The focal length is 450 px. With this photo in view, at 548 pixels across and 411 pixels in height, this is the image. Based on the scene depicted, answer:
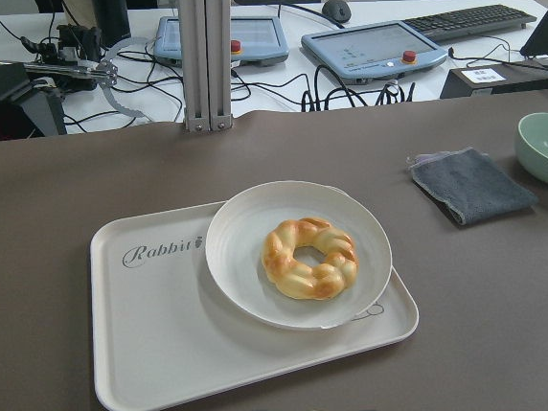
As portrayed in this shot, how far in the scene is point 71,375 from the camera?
1.289 feet

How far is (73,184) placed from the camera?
0.559m

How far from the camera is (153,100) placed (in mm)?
892

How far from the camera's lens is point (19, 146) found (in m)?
0.604

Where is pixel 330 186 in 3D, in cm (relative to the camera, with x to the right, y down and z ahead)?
(7.4, -2.5, 58.6)

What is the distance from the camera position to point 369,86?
96.8cm

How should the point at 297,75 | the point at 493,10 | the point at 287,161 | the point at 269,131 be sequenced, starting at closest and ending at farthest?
the point at 287,161 → the point at 269,131 → the point at 297,75 → the point at 493,10

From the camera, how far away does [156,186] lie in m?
0.566

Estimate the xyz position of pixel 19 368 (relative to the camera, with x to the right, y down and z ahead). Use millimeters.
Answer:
(-222, 142, 395)

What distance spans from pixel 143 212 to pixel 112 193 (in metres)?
0.053

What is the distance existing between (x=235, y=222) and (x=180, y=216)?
66 millimetres

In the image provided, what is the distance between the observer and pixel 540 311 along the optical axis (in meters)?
0.468

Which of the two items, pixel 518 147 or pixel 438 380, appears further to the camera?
pixel 518 147

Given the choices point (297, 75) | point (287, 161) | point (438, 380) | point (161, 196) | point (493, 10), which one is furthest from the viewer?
point (493, 10)

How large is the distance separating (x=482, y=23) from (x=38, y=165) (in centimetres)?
116.9

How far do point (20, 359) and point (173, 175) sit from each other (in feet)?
0.885

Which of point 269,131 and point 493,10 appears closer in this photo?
point 269,131

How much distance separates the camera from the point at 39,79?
2.734 feet

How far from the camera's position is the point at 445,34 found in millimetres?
1150

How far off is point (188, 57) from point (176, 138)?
0.388 ft

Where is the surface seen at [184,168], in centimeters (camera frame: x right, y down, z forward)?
(-11.9, -5.0, 59.4)

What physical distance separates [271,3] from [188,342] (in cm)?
180.1

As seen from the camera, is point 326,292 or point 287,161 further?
point 287,161
